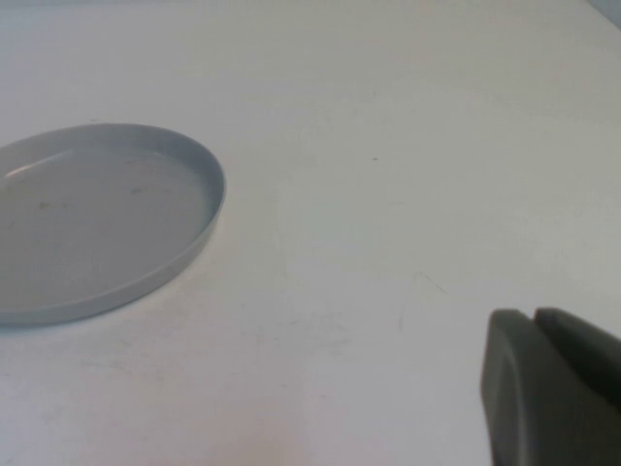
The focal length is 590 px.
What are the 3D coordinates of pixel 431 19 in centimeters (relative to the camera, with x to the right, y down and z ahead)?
(14.9, -27.5, 72.3)

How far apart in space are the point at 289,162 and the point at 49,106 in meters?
0.262

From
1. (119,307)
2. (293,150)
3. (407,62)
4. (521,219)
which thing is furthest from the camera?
(407,62)

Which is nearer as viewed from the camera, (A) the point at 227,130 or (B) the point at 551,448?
(B) the point at 551,448

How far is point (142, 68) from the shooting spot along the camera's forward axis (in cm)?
63.9

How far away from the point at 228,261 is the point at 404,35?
422mm

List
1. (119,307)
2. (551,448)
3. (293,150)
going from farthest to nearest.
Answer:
1. (293,150)
2. (119,307)
3. (551,448)

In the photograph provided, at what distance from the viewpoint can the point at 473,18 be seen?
0.718 metres

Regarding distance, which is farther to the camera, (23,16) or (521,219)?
(23,16)

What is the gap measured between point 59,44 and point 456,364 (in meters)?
0.609

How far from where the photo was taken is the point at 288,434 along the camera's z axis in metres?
0.295

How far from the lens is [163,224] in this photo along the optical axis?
1.397ft

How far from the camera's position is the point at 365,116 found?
0.543m

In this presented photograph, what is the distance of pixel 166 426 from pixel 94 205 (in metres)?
0.212

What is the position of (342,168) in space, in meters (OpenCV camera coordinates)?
(0.027, -0.063, 0.480)

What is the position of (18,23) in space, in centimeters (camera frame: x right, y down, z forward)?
(-36.9, -28.2, 75.4)

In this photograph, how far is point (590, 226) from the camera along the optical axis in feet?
1.348

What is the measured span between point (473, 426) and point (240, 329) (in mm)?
140

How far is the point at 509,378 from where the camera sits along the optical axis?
0.104 metres

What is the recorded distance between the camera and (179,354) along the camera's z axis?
0.335 m

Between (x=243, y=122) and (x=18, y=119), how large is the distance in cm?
21.3

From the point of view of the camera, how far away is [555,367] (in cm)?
9.1
